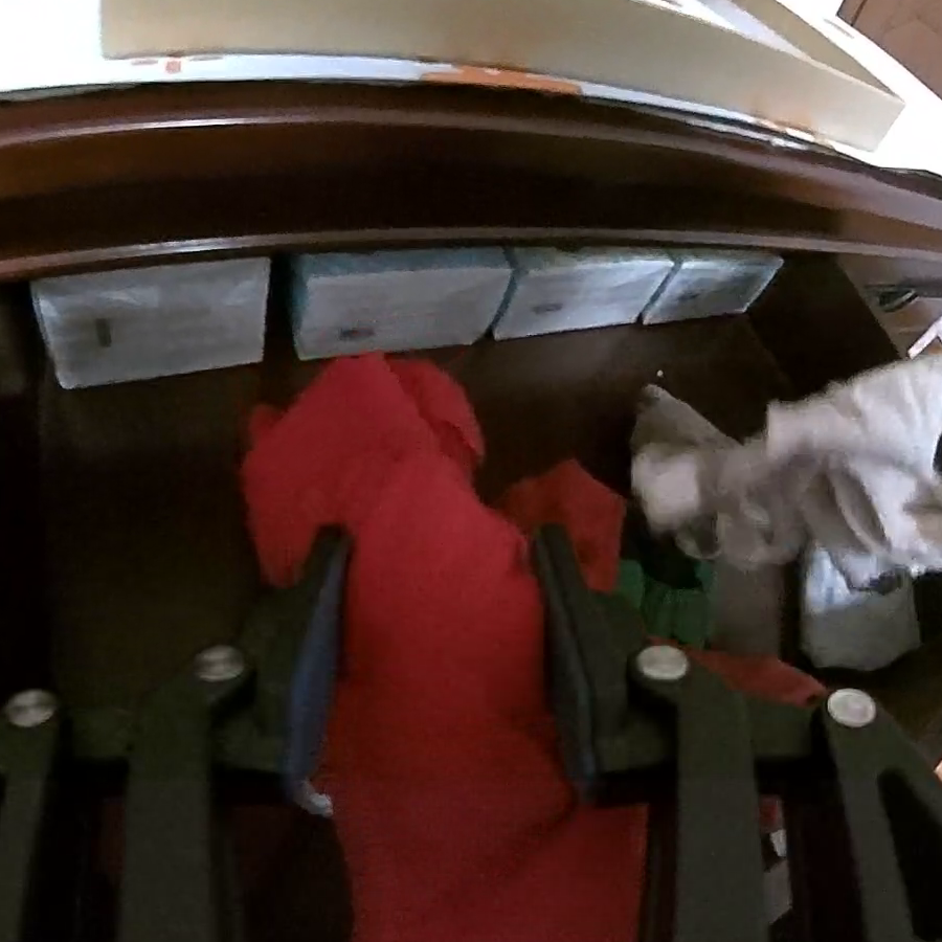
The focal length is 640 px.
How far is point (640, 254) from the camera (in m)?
0.31
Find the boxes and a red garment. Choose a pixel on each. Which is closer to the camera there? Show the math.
Boxes: pixel (398, 300), depth ≈ 27.3 cm
Red garment: pixel (450, 609), depth ≈ 10.6 cm
Compare the depths: 10.6 < 27.3
Closer to the camera: red garment
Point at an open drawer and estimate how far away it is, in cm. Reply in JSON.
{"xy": [0, 505], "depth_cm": 16.2}
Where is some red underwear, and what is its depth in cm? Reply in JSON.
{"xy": [450, 672], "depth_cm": 10.2}
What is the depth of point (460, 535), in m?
0.12
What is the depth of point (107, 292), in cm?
21.2
